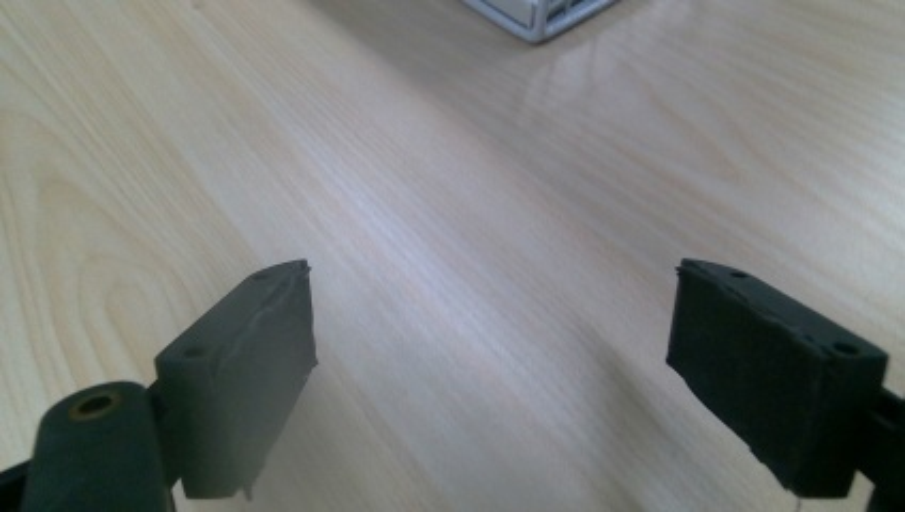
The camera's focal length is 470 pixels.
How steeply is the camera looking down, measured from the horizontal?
60°
